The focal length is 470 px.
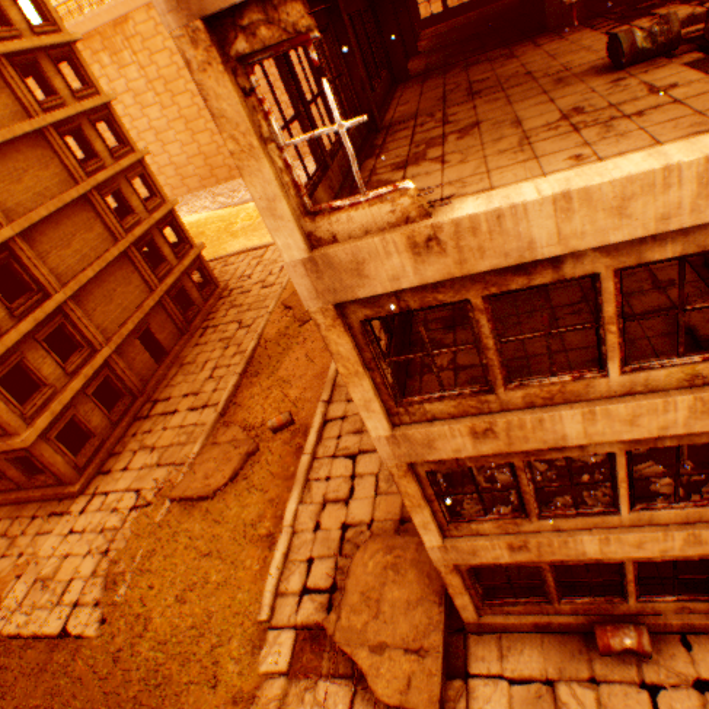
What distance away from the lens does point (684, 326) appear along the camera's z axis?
243 inches

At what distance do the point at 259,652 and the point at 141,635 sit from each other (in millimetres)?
3996

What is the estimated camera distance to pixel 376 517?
13.5 meters

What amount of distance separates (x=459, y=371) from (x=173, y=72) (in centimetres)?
5171

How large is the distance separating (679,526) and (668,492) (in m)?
0.63

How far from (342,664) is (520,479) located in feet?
22.8

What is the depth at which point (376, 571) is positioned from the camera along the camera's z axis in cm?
1186

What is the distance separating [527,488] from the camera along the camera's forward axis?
7.35 meters

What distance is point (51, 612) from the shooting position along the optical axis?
16.0 metres

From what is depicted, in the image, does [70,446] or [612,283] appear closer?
[612,283]

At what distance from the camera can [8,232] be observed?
18.3m

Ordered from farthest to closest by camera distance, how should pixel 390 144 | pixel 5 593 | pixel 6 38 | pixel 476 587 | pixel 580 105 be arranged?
pixel 6 38 → pixel 5 593 → pixel 476 587 → pixel 390 144 → pixel 580 105

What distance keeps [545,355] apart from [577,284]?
6.16 feet

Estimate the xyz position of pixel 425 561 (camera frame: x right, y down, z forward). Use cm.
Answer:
(174, 488, 1159)

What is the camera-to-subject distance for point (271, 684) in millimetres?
11459

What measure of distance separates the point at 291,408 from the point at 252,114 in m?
15.4

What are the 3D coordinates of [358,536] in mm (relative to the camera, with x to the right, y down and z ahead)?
(162, 4922, 13327)

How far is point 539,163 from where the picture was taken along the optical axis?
498 centimetres

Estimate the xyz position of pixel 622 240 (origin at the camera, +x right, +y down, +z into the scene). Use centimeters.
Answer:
(265, -113, 439)

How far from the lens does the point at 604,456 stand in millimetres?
8683

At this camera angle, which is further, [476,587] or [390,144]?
[476,587]

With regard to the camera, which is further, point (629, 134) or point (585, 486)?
point (585, 486)

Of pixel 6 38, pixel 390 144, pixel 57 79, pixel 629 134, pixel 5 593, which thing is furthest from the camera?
pixel 57 79
